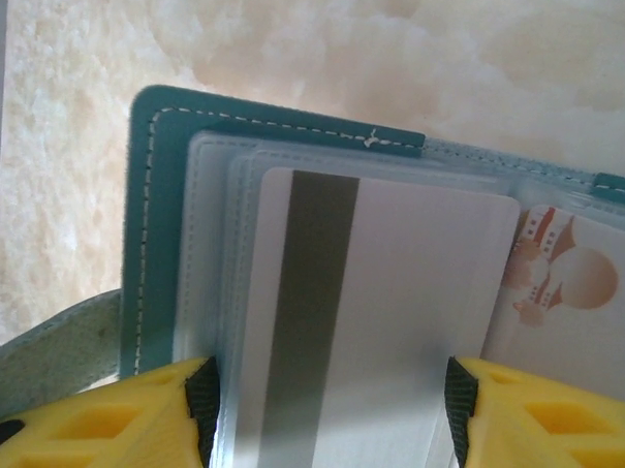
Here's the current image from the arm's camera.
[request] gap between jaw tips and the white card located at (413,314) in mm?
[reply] 24 mm
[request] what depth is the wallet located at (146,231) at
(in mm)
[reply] 76 mm
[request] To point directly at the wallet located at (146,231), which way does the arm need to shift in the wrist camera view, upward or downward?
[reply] Up
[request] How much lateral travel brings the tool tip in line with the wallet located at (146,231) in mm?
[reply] Left by 35 mm
